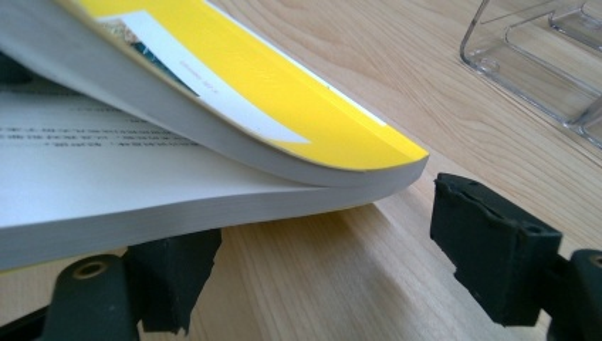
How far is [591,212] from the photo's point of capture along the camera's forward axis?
0.455 feet

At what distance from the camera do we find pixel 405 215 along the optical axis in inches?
5.27

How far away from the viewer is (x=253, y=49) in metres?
0.15

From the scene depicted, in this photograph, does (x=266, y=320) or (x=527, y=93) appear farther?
(x=527, y=93)

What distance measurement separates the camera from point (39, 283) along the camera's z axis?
11.0 cm

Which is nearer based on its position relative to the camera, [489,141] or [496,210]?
[496,210]

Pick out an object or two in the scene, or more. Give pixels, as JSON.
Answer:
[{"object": "book", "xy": [284, 91]}]

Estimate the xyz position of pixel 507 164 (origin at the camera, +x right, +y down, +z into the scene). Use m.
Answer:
(0.104, -0.003, 0.153)

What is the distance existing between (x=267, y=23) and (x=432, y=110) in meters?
0.13

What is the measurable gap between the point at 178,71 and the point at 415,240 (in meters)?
0.11

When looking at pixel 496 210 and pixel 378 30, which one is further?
pixel 378 30

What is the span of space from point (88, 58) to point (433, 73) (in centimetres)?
19.2

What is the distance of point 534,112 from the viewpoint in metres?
0.18

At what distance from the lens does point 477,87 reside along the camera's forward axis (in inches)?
7.47

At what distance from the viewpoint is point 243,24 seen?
0.728 ft

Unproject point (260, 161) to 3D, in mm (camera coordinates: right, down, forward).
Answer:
(-9, -2, 66)

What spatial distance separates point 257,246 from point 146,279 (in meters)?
0.06

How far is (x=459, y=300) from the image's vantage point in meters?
0.11
